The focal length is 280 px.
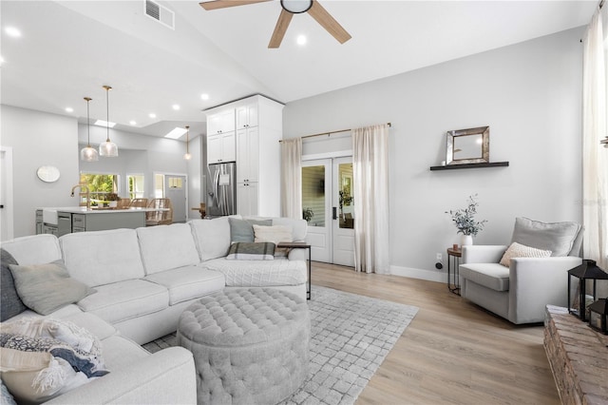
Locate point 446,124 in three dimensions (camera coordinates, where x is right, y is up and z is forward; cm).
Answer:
(204, 112, 394)

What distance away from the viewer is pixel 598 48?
105 inches

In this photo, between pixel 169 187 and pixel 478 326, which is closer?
pixel 478 326

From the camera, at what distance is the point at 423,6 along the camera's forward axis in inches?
124

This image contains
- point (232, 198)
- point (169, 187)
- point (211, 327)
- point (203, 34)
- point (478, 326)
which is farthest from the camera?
point (169, 187)

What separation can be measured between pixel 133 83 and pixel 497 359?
6019mm

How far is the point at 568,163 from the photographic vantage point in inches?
126

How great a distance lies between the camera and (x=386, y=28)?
3531 millimetres

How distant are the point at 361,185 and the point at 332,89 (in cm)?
185

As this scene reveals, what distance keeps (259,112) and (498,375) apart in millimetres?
4840

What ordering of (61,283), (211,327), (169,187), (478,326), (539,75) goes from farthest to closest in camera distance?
1. (169,187)
2. (539,75)
3. (478,326)
4. (61,283)
5. (211,327)

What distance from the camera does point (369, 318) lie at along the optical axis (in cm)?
281

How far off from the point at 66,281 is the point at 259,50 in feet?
12.7

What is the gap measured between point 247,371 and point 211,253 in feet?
6.36

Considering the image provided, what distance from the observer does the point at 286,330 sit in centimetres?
164

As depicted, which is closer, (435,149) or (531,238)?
(531,238)

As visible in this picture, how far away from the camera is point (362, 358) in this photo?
2102mm

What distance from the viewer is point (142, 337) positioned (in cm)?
218

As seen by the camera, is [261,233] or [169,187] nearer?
[261,233]

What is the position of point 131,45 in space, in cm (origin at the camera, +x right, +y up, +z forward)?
(-230, 210, 368)

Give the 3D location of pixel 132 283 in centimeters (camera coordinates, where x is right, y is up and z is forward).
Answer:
(-148, -70, 238)

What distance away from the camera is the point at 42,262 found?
206cm

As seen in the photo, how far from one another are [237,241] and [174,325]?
4.18 feet
